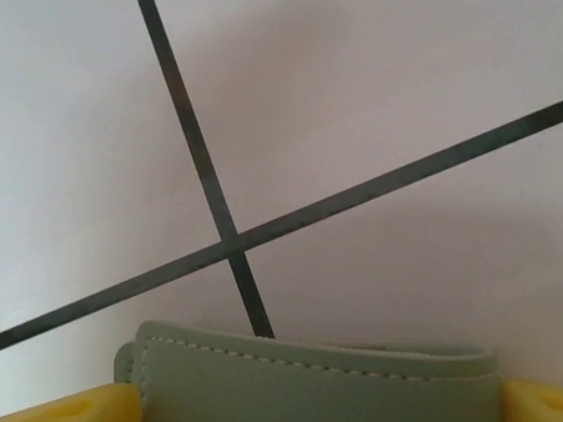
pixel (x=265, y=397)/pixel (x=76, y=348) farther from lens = Pixel (x=76, y=348)
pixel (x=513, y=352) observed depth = 92 mm
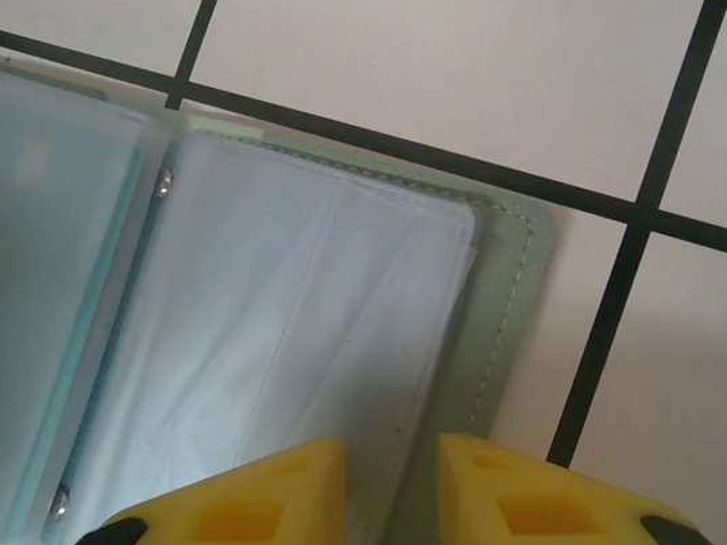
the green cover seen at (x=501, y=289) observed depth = 96 mm
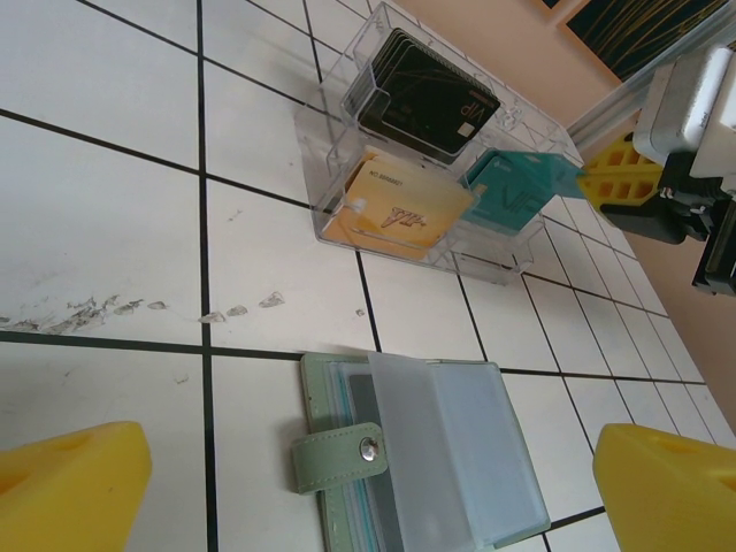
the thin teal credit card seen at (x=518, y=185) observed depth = 341 mm
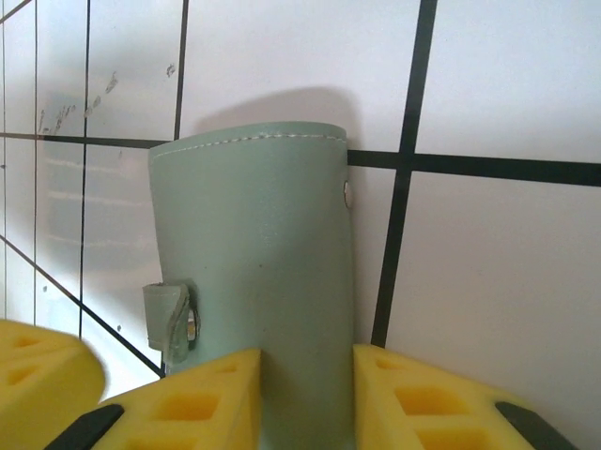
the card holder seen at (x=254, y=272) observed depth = 88 mm
